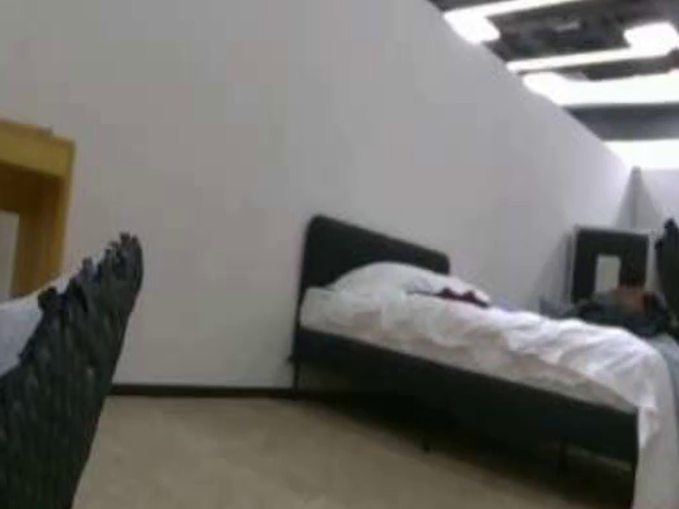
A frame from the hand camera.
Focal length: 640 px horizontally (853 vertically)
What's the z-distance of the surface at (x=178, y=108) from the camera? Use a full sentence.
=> The distance between the lens and the surface at (x=178, y=108) is 305 centimeters.
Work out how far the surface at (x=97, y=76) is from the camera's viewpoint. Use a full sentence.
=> From the viewpoint of this photo, the surface at (x=97, y=76) is 277 centimeters away.
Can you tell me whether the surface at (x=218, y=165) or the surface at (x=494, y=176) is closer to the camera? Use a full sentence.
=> From the camera's viewpoint, the closer of the surface at (x=218, y=165) and the surface at (x=494, y=176) is the surface at (x=218, y=165).
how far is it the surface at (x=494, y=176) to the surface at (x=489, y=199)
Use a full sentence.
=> The direct distance between the surface at (x=494, y=176) and the surface at (x=489, y=199) works out to 16 centimeters.
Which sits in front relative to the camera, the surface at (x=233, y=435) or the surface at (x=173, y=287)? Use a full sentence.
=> Of the surface at (x=233, y=435) and the surface at (x=173, y=287), the one in front from the camera's view is the surface at (x=233, y=435).
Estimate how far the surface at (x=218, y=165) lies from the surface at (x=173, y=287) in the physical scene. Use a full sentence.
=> The estimated distance from the surface at (x=218, y=165) to the surface at (x=173, y=287) is 53 centimeters.
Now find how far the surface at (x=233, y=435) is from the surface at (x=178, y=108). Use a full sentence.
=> The surface at (x=178, y=108) and the surface at (x=233, y=435) sit about 121 centimeters from each other.
